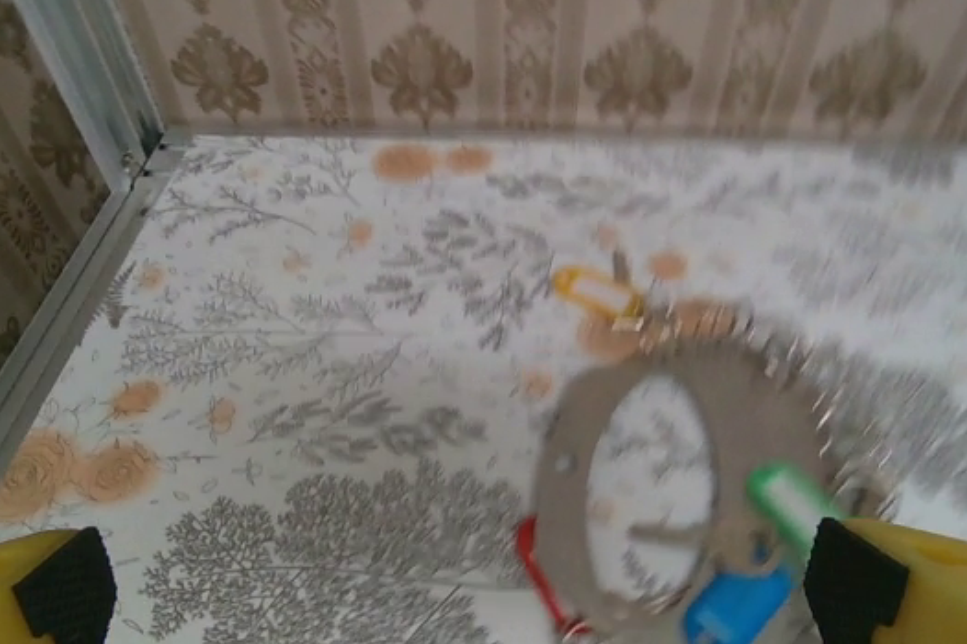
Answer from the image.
Which of the blue key at [732, 611] or the green key at [793, 501] leaves more empty space between itself and the bottom of the image? Answer: the green key
Moving at the same steady speed straight from the camera, which could the gripper reach last, the blue key at [732, 611] or the yellow key at [594, 289]? Answer: the yellow key
If a scanner read this picture from top to bottom, which of the yellow key at [594, 289] or the green key at [793, 501] would get scanned first? Answer: the yellow key
Suppose the camera faces due south. Is the green key at [793, 501] on the east or west side of the red key at [528, 547]? Answer: west
Is a right pan the correct fix for the green key at [793, 501] being off-centre? Answer: yes
After a horizontal flip of the image, would the blue key at [732, 611] sit on the right side of the red key at [528, 547]? Answer: no
